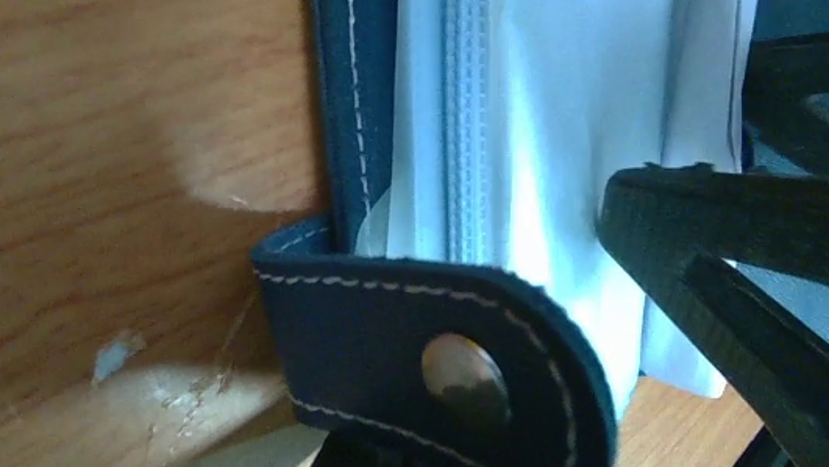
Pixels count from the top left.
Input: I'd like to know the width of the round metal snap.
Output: 1.0 cm
